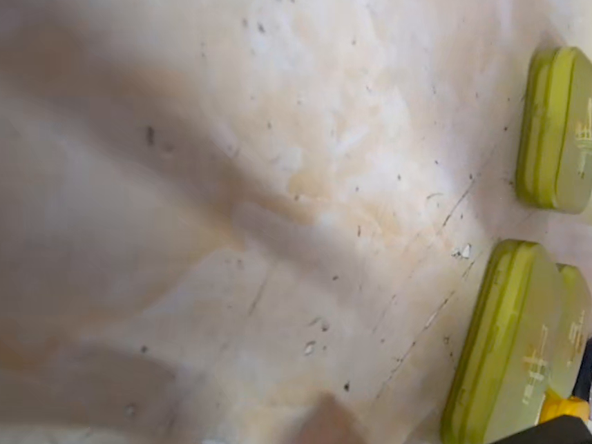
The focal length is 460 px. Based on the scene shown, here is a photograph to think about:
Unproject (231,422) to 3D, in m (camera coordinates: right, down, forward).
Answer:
(-0.014, 0.045, 0.114)

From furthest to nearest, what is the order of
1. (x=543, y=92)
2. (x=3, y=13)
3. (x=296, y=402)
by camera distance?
1. (x=543, y=92)
2. (x=296, y=402)
3. (x=3, y=13)

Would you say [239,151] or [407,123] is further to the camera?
[407,123]

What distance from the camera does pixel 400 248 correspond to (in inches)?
6.00

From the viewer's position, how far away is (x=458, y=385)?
0.606 ft

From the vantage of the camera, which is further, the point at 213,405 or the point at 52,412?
the point at 213,405

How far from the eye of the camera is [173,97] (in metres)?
0.10

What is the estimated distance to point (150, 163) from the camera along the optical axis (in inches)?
3.88

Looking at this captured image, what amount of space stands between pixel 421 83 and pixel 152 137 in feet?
0.29

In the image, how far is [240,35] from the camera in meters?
0.11

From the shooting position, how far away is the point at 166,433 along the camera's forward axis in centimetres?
10.4

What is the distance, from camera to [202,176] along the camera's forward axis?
0.346 ft

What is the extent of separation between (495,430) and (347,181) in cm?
12.3

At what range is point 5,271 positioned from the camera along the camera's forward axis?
8.6cm

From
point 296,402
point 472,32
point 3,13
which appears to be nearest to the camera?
point 3,13

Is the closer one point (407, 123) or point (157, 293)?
point (157, 293)

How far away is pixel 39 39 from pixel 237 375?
69mm

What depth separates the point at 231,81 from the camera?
10.8 cm

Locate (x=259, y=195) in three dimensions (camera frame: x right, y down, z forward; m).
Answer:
(-0.007, -0.005, 0.115)

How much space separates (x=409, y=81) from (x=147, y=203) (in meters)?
0.09

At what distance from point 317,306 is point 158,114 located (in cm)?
5.8

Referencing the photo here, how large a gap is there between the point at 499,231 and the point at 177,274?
155 mm

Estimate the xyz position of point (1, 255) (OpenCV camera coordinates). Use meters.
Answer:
(-0.042, 0.006, 0.085)
